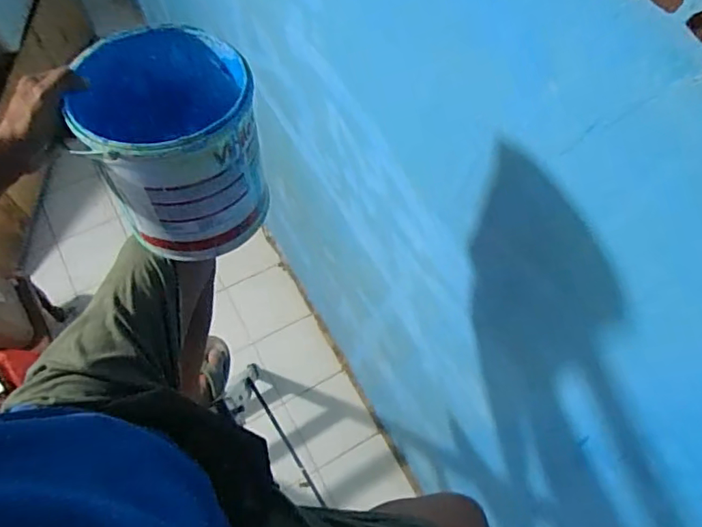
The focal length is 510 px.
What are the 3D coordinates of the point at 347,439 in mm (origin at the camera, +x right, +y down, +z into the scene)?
(-15, 784, 2270)

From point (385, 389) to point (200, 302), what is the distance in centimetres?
151.8

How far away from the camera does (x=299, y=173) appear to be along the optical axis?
1817mm

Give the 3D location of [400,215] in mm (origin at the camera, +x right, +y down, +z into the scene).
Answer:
(110, -108, 1148)

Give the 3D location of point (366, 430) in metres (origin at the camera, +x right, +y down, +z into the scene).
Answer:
(0.070, 0.744, 2.278)

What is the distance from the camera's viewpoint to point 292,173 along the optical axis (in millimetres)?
1837

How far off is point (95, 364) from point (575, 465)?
2.779 feet

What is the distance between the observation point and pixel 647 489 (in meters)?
0.793

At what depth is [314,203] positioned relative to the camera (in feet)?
6.285

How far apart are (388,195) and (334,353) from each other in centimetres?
141.0

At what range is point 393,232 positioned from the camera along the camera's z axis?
1217 mm

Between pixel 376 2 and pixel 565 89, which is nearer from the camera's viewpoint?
pixel 565 89

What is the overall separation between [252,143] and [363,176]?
686 mm

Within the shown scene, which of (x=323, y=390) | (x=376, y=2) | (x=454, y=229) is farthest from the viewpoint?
(x=323, y=390)

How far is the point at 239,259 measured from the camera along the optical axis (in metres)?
2.635

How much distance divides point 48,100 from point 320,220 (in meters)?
1.503

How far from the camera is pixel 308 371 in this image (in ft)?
7.894

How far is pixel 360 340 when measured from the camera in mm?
2223

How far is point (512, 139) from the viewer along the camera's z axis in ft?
2.338

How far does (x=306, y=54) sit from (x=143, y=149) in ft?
3.440

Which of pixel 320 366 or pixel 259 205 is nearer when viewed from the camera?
pixel 259 205

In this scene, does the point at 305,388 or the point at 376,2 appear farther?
the point at 305,388

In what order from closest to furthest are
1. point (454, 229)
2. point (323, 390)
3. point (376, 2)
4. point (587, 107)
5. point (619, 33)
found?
point (619, 33), point (587, 107), point (454, 229), point (376, 2), point (323, 390)
